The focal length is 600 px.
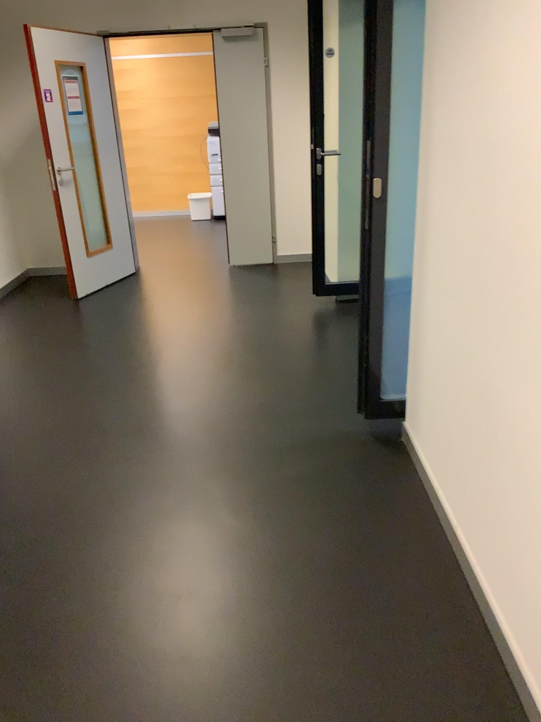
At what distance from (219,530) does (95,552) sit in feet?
1.40

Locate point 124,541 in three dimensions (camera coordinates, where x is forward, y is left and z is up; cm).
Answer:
(209, 51, -66)

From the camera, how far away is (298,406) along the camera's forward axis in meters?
2.97

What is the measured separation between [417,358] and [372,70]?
3.47 ft

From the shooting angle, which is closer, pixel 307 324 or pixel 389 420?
pixel 389 420

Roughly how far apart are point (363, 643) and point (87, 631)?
79 centimetres

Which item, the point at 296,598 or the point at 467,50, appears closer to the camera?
the point at 467,50

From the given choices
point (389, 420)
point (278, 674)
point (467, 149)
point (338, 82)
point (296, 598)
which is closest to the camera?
point (278, 674)

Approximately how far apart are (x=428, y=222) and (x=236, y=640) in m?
1.48

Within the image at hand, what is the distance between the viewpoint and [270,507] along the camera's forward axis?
223 cm

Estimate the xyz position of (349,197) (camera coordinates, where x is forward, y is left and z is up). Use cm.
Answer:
(403, -54, 105)

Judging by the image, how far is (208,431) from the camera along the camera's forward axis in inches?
110

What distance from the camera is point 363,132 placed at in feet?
7.23

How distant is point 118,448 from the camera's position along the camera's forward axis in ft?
8.82

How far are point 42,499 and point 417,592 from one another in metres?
1.45

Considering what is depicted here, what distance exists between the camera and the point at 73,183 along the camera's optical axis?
475cm

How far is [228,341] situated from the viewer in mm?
3852

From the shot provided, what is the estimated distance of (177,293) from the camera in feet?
16.4

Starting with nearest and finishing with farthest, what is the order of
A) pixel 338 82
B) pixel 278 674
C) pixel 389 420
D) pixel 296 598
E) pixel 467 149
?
pixel 278 674
pixel 467 149
pixel 296 598
pixel 389 420
pixel 338 82

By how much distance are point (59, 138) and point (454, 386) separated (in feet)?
12.6

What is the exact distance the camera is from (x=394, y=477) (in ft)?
7.72

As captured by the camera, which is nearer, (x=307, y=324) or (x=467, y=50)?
(x=467, y=50)

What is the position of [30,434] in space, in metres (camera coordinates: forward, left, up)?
(2.86, 1.14, -0.39)
